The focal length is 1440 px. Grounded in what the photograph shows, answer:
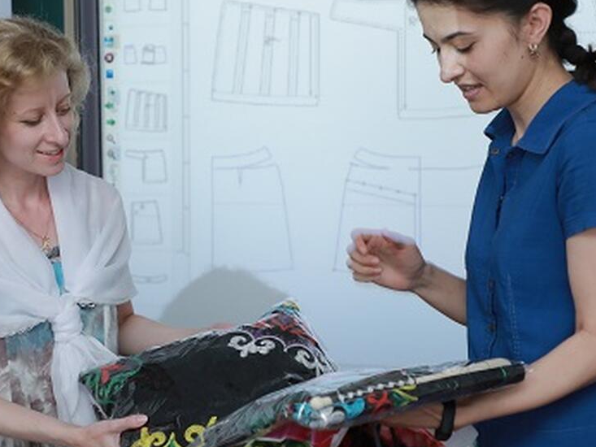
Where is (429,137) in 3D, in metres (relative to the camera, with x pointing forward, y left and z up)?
(2.86, -0.26, 0.17)

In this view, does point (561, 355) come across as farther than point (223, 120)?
No

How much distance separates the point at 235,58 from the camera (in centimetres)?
300

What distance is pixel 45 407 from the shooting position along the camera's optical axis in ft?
6.41

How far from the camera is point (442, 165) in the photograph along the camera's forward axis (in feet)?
9.38

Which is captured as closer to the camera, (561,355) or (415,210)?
(561,355)

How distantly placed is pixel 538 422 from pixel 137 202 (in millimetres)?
1546

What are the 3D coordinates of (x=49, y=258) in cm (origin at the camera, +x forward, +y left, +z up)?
(200, 35, -5)

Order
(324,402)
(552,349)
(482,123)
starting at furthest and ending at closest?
(482,123)
(552,349)
(324,402)

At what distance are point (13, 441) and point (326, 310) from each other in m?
1.10

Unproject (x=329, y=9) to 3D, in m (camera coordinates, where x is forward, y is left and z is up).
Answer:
(2.91, -0.06, 0.43)

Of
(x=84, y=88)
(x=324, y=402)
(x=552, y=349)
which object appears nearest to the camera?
(x=324, y=402)

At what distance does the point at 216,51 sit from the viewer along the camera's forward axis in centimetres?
302

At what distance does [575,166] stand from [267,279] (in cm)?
145

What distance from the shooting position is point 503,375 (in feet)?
5.00

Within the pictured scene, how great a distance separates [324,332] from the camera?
2.99 meters

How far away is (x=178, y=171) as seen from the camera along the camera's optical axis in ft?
10.1

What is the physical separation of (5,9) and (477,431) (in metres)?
1.69

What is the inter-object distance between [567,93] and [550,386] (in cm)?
35

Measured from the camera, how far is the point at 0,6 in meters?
3.07

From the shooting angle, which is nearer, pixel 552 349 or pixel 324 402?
pixel 324 402

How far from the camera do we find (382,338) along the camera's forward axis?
2.94 m

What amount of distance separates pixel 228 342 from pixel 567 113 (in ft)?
1.64
